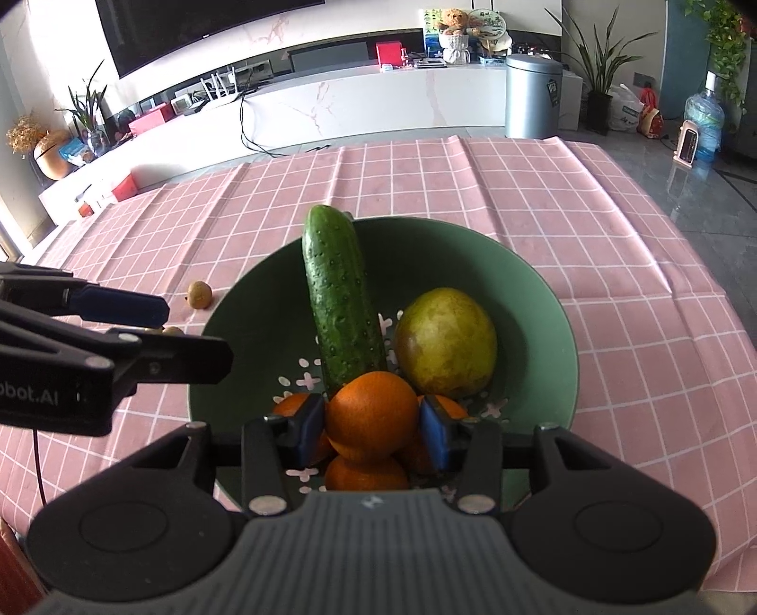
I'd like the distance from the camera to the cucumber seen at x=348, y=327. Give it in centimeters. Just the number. 19.3
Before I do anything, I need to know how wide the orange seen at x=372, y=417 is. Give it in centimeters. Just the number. 3.8
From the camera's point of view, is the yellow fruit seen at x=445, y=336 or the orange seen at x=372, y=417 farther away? yellow fruit
